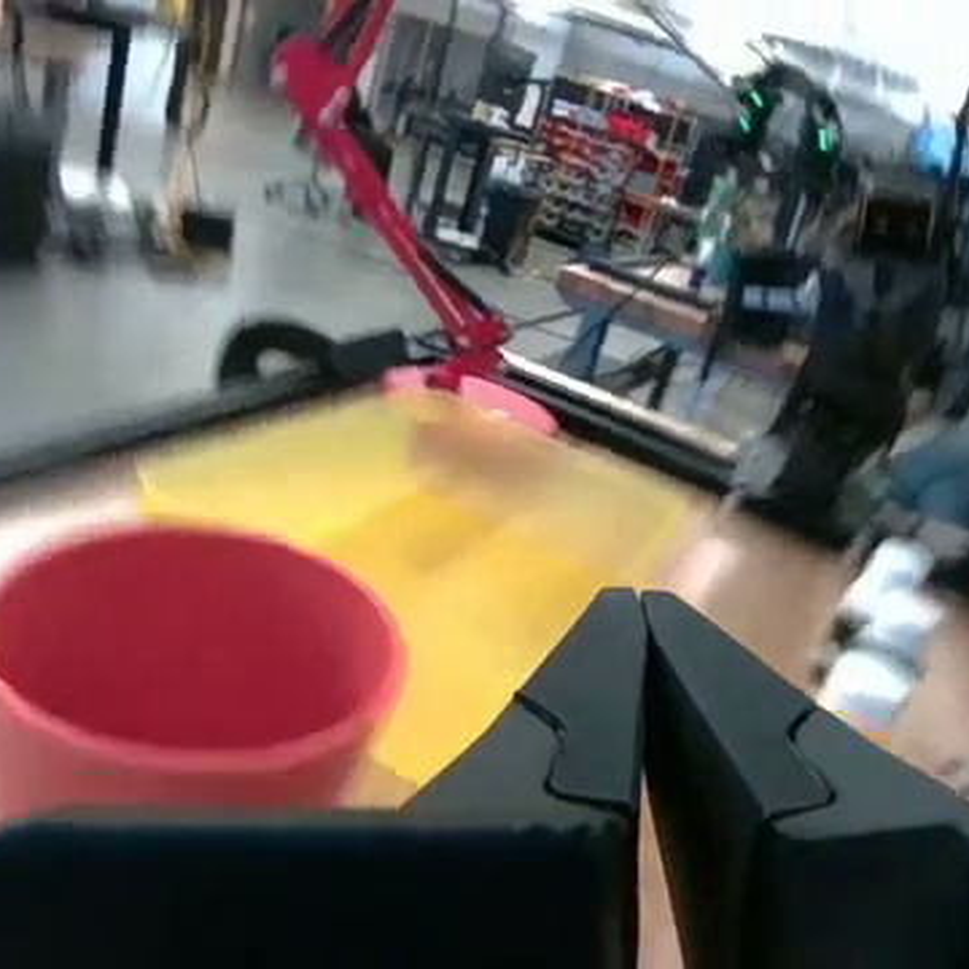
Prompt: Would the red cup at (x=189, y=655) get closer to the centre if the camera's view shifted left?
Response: yes

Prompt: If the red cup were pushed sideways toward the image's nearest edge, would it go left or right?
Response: left

